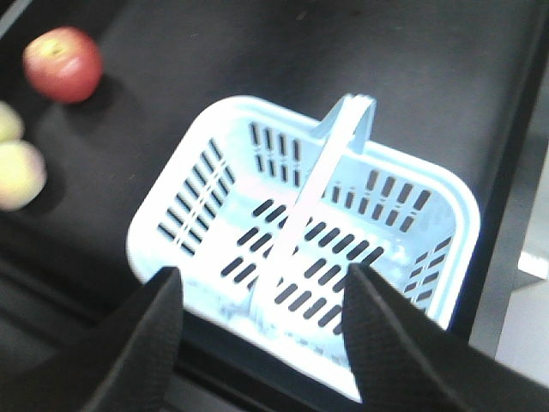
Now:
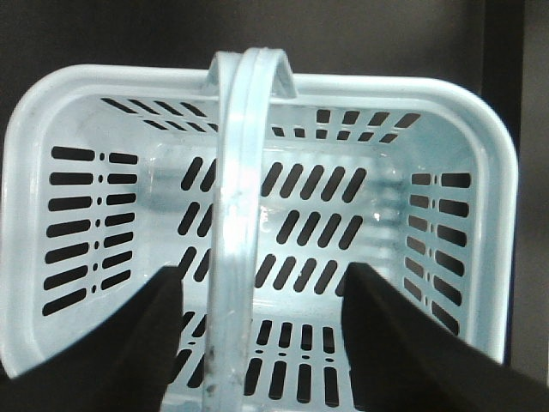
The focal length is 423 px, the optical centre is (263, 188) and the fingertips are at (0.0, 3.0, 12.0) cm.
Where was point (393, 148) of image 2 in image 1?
[407, 238]
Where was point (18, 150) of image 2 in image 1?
[198, 128]
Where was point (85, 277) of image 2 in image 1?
[179, 228]
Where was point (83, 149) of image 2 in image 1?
[220, 150]
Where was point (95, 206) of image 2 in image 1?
[205, 189]
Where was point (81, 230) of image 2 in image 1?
[193, 197]
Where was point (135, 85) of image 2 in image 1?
[276, 120]
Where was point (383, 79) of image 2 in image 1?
[418, 160]
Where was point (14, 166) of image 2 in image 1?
[191, 135]
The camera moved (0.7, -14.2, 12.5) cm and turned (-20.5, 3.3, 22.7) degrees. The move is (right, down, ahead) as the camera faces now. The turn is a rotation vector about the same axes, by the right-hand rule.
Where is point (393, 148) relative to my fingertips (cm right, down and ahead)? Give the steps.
In image 1: (407, 238)
Lens distortion: small
With the camera's turn undone = (407, 238) rotated by (20.5, -3.3, -22.7) degrees = (364, 31)
Shift in y = 31 - 148 = -117 px
Pixels from centre = 31 - 188 = -157 px
Depth = (focal length × move down - pixels from centre × move ahead) / shift = (423 × (-14.2) - (-157) × 12.5) / (-117) = (-6006.6 - (-1962.5)) / (-117) = -4044.1 / (-117) = 34.6 cm
Right of the camera = (x - centre x) × depth / focal length = (393 - 263) × 34.6 / 423 = 10.6 cm
Down from the camera = (y - centre y) × depth / focal length = (148 - 188) × 34.6 / 423 = -3.3 cm
From the fingertips = (right, down, depth) - fingertips = (10.6, -3.3, 34.6) - (0.0, 3.0, 12.0) = (10.6, -6.3, 22.6) cm
Is that point where the fingertips would close? no
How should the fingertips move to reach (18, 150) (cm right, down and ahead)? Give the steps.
In image 1: (198, 128)
Lens distortion: small
With the camera's turn undone = (198, 128) rotated by (20.5, -3.3, -22.7) degrees = (112, 1)
Shift in y = 1 - 150 = -149 px
Pixels from centre = 1 - 188 = -187 px
Depth = (focal length × move down - pixels from centre × move ahead) / shift = (423 × (-14.2) - (-187) × 12.5) / (-149) = (-6006.6 - (-2337.5)) / (-149) = -3669.1 / (-149) = 24.6 cm
Right of the camera = (x - centre x) × depth / focal length = (18 - 263) × 24.6 / 423 = -14.2 cm
Down from the camera = (y - centre y) × depth / focal length = (150 - 188) × 24.6 / 423 = -2.2 cm
From the fingertips = (right, down, depth) - fingertips = (-14.2, -2.2, 24.6) - (0.0, 3.0, 12.0) = (-14.2, -5.2, 12.6) cm
Is that point where the fingertips would close? no
